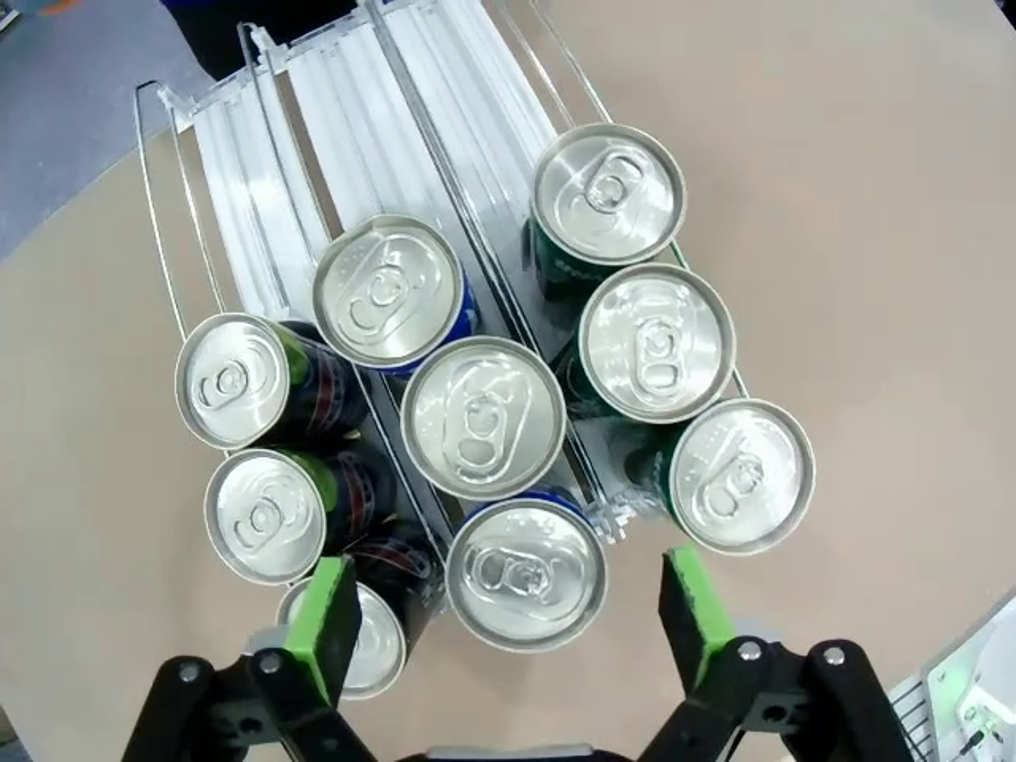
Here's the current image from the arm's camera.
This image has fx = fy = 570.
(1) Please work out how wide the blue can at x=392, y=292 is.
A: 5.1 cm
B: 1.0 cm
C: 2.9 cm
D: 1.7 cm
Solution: A
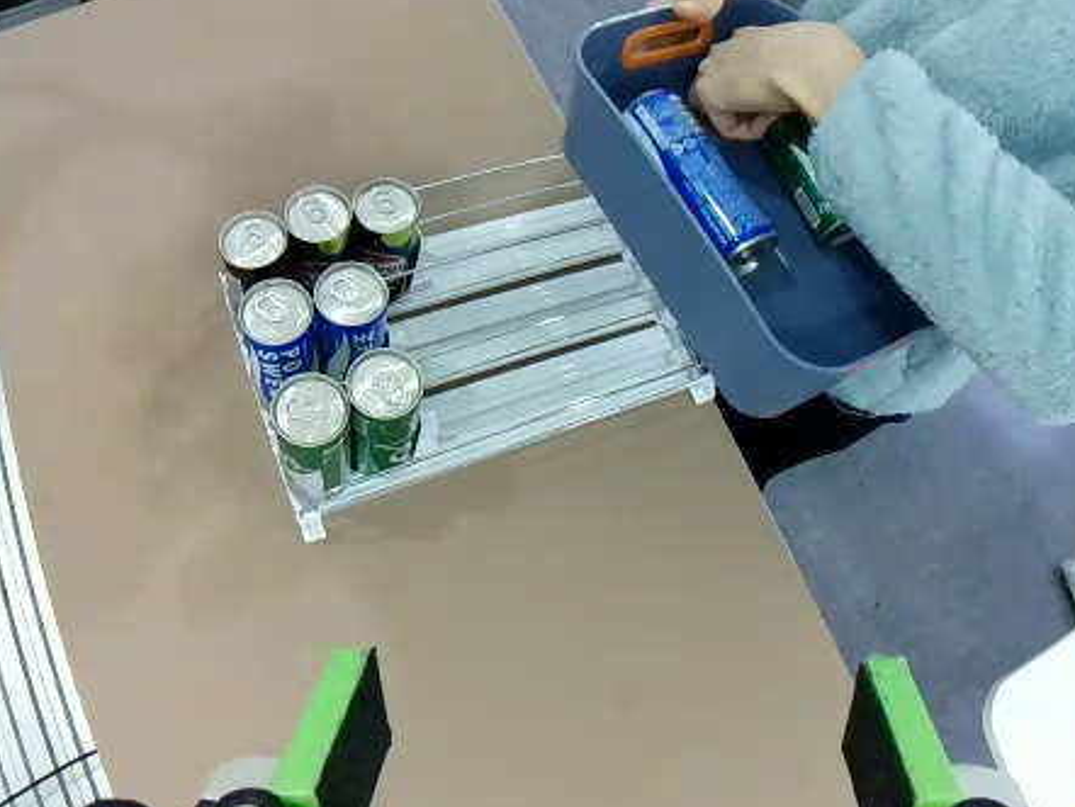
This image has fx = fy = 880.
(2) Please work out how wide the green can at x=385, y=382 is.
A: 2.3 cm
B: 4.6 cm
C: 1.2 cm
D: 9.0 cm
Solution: B
